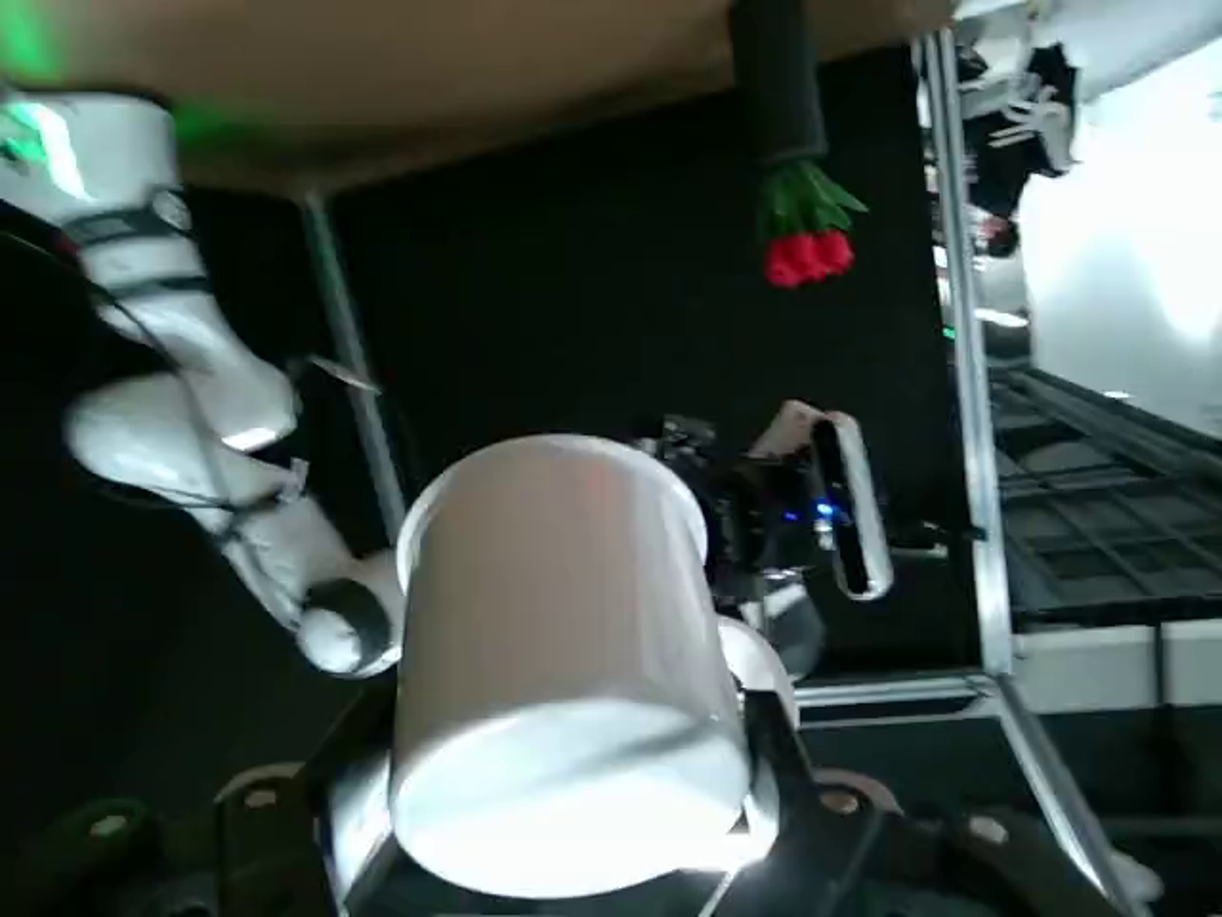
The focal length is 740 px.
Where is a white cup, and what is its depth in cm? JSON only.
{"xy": [569, 744], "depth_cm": 11.6}
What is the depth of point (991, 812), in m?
0.10
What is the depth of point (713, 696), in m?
0.12
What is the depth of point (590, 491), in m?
0.15
